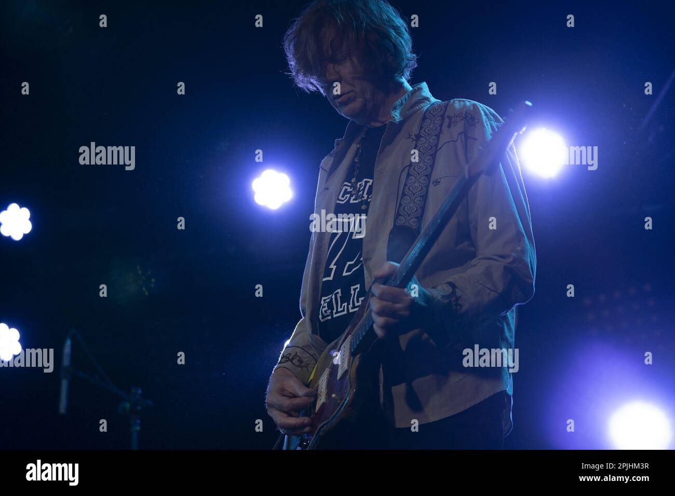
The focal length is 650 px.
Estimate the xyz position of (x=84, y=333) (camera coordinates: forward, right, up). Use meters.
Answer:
(2.91, -1.13, -0.38)

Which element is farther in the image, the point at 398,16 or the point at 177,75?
the point at 177,75

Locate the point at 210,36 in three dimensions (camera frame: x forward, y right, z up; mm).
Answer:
(2973, -579, 965)

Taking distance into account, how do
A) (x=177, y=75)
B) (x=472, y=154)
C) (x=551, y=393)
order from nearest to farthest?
(x=472, y=154), (x=551, y=393), (x=177, y=75)

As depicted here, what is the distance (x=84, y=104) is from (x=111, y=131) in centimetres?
21

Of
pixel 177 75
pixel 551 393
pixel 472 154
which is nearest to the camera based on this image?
pixel 472 154

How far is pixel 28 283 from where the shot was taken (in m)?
3.10

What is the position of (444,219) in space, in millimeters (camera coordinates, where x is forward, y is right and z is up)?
(1760, 289, 76)

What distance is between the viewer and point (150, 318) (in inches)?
114

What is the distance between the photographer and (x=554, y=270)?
8.54 ft

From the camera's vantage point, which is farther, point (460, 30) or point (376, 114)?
point (460, 30)

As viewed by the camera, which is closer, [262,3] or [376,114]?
[376,114]

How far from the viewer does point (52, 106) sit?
3070 mm

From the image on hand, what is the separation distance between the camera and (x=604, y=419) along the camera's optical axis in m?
2.46

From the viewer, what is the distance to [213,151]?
297 cm

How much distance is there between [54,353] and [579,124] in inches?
97.9

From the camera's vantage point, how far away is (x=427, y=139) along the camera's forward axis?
2053mm

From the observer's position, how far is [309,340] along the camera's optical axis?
7.54 feet

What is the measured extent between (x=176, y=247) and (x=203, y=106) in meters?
0.66

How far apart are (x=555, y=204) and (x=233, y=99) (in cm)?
149

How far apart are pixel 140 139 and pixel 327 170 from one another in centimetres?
103

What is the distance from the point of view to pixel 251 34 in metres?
2.95

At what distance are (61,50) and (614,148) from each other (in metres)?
2.48
